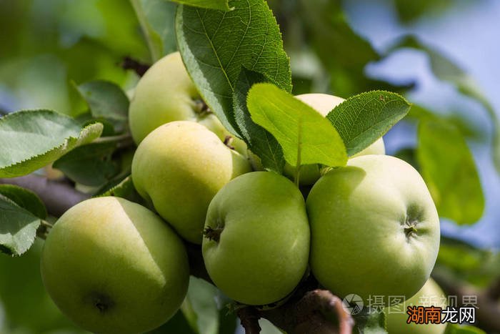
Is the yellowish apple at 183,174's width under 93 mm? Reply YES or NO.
YES
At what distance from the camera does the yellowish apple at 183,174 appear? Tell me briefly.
The yellowish apple at 183,174 lies at roughly 465 mm from the camera.
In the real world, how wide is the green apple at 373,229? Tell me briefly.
The width across the green apple at 373,229 works out to 63 mm.
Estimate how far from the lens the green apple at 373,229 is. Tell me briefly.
Looking through the camera, the green apple at 373,229 is about 430 mm away.
